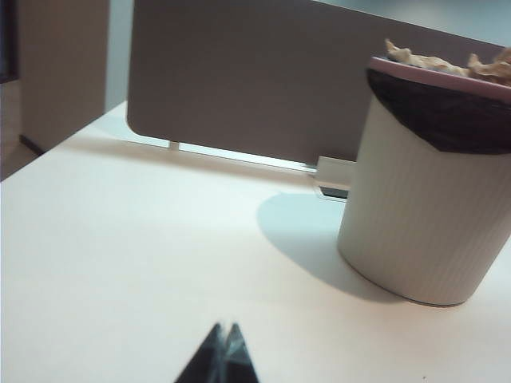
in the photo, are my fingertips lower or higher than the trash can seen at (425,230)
lower

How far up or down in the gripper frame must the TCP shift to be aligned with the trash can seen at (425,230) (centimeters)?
down 15.5

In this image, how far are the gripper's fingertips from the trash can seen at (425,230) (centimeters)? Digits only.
36.6

